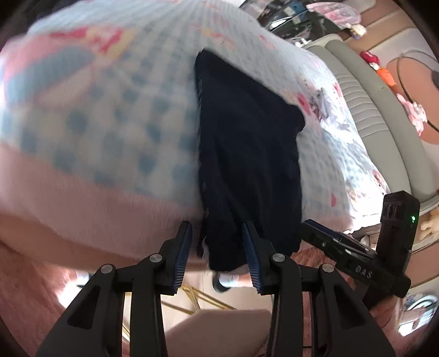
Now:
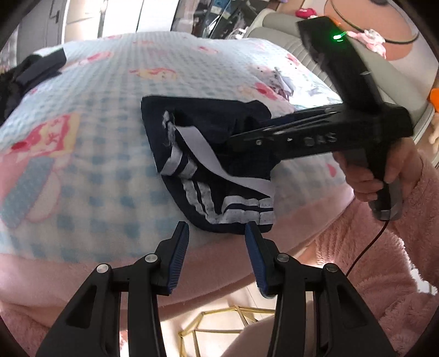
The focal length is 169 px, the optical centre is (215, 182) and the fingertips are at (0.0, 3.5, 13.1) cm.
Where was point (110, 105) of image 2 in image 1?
[167, 41]
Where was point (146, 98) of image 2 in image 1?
[205, 52]
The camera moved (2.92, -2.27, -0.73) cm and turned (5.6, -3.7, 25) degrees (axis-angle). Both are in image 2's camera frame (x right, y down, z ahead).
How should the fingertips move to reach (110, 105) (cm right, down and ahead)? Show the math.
In image 1: (167, 41)
Lens distortion: too large to triangulate
Depth ≈ 20.9 cm
Right of the camera ≈ -16.5 cm
Down from the camera ≈ -12.0 cm
From the fingertips = (right, down, depth) - fingertips = (-16.5, -12.0, 20.9) - (0.0, 3.5, 13.1) = (-16.5, -15.5, 7.8) cm
Between the fingers? no
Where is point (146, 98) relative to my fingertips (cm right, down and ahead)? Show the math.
In image 1: (205, 52)
Lens distortion: too large to triangulate
Depth ≈ 21.1 cm
Right of the camera ≈ -10.1 cm
Down from the camera ≈ -12.1 cm
From the fingertips = (right, down, depth) - fingertips = (-10.1, -12.1, 21.1) - (0.0, 3.5, 13.1) = (-10.1, -15.6, 8.0) cm
Between the fingers? no
